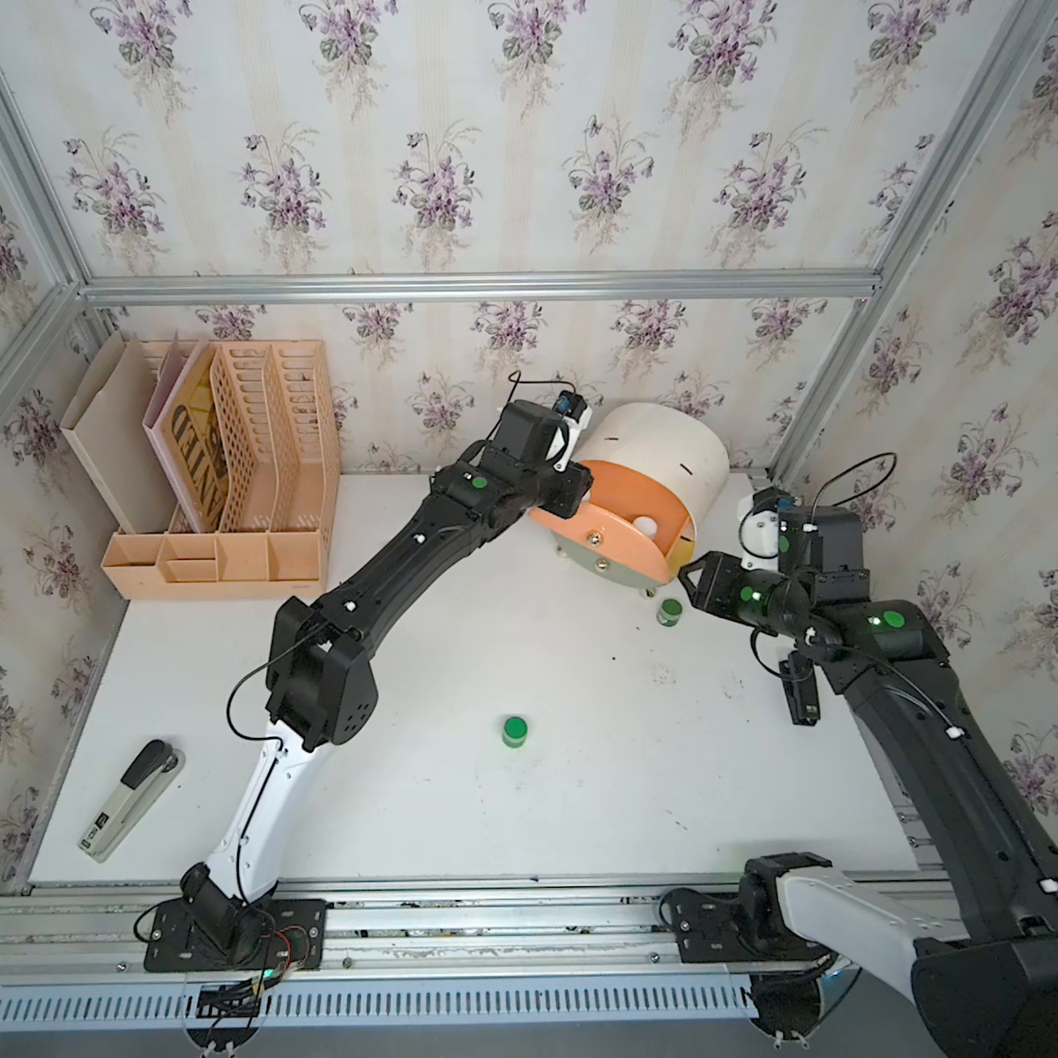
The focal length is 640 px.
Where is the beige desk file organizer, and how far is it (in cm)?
(254, 458), 121.7 cm
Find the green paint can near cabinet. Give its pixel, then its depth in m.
(667, 615), 1.002 m
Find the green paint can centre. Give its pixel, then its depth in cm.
(516, 727), 88.1 cm
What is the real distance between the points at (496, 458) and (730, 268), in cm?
56.9
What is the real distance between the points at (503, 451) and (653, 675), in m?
0.473
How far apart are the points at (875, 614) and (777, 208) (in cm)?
67.1
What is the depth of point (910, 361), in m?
0.948
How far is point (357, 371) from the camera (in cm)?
110.6
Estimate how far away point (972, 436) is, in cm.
84.6
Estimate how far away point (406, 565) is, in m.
0.603
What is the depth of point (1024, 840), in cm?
40.9
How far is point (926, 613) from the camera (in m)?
0.923
